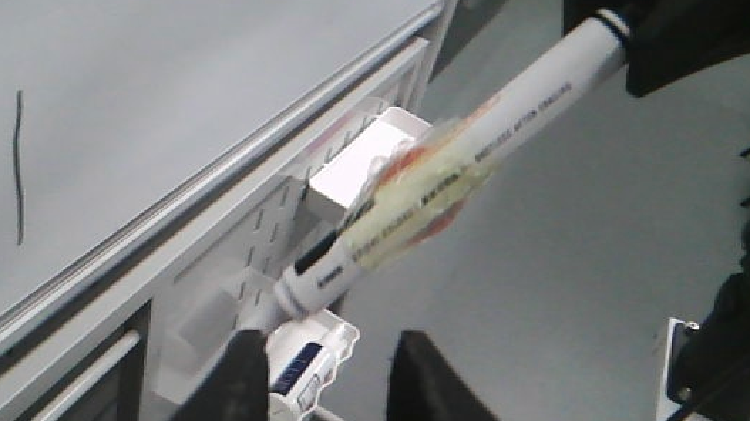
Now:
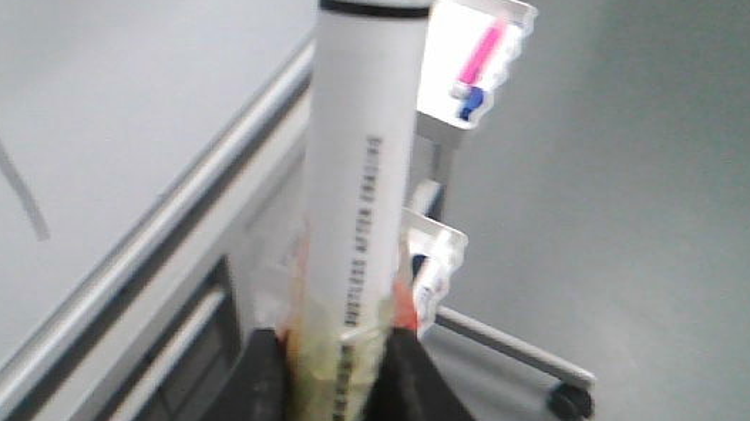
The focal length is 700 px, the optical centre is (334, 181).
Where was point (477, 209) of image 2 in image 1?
[369, 318]
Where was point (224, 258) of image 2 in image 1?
[149, 302]
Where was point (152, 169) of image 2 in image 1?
[123, 202]
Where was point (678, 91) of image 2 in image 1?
[563, 245]
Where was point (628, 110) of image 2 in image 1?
[518, 252]
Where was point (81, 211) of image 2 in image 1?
[60, 223]
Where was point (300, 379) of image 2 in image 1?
moved
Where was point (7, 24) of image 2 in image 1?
[62, 56]
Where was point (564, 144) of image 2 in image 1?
[457, 272]
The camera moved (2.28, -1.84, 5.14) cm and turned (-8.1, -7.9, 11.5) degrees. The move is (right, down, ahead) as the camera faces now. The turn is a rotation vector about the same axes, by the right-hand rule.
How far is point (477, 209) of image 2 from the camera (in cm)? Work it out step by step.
Same point in image 1: (369, 318)
Lens distortion: small
Without the rotation = (369, 318) rotated by (8.1, 7.9, -11.5) degrees = (482, 200)
Parallax in y = 200 - 209 = -9 px, too small to triangulate
Estimated depth ≈ 145.9 cm
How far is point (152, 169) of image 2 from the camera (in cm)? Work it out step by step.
Same point in image 1: (123, 202)
Lens distortion: small
Without the rotation = (123, 202) rotated by (8.1, 7.9, -11.5) degrees = (222, 135)
Parallax in x = 222 - 152 = 70 px
Pixels from centre = 222 - 334 = -112 px
Depth = (focal length × move right - pixels from centre × move ahead) / parallax = (700 × 2.28 - (-112) × 5.14) / 70 = (1596 - (-575.68)) / 70 = 2171.68 / 70 = 31.0 cm
